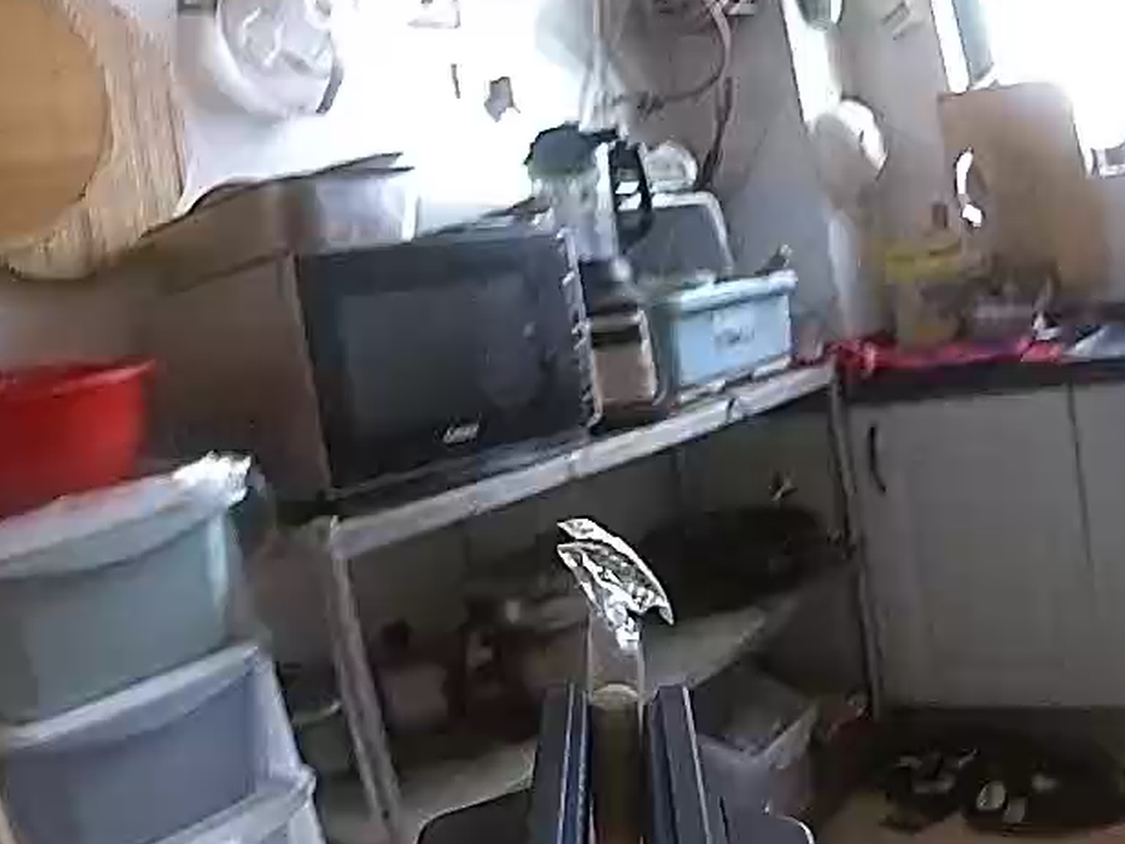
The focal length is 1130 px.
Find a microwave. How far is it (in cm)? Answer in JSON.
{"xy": [444, 353], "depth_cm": 125.3}
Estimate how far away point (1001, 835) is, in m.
1.68
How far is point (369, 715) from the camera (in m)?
1.11
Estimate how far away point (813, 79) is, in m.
2.27
